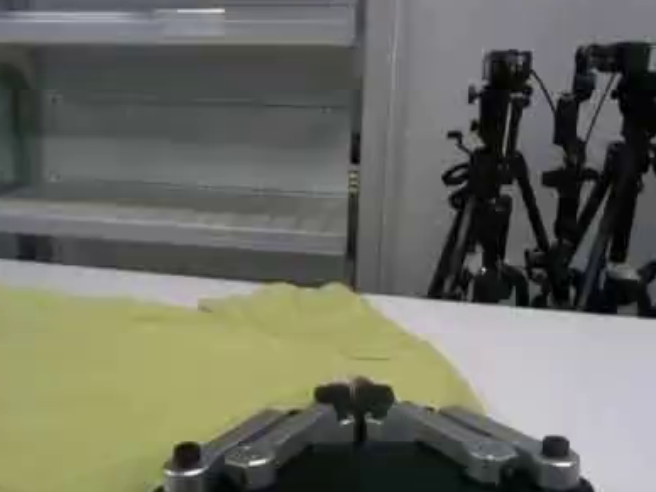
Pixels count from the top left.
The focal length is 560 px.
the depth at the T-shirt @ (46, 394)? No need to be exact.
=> Approximately 14 in.
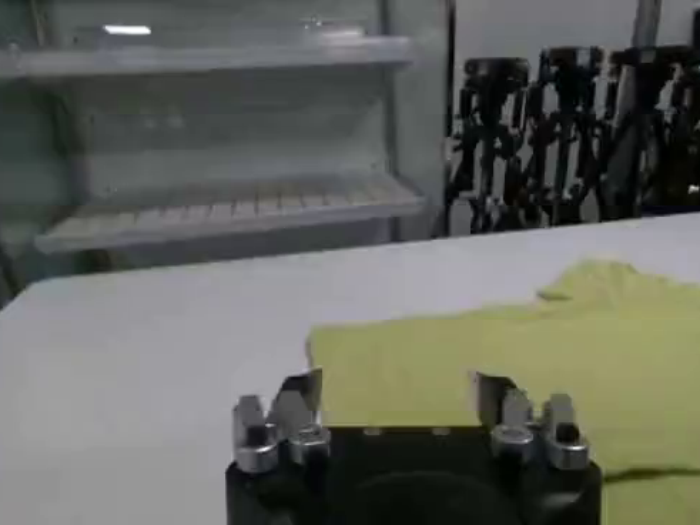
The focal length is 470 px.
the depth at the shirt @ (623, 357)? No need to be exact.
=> Approximately 17 in.
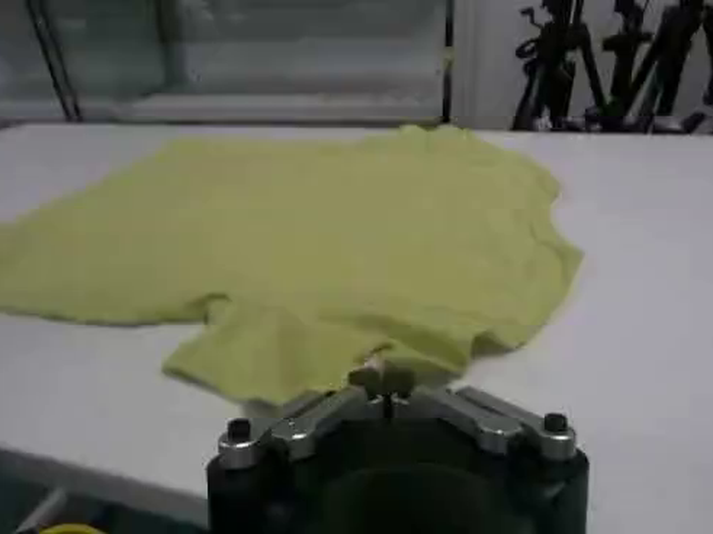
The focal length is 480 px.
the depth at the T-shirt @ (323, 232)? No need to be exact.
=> Approximately 16 in.
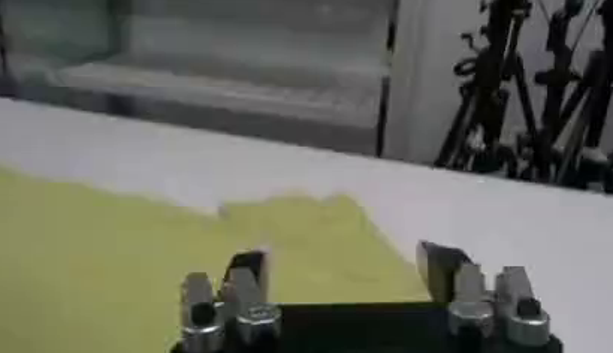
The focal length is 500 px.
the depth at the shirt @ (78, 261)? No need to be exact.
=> Approximately 17 in.
